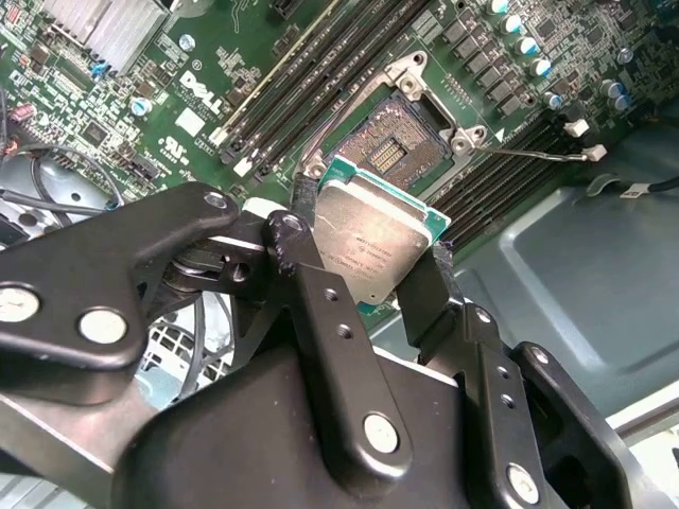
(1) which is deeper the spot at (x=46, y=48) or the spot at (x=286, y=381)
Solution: spot at (x=46, y=48)
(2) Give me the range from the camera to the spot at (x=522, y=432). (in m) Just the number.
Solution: 0.080
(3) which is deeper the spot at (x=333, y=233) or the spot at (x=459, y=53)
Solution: spot at (x=459, y=53)
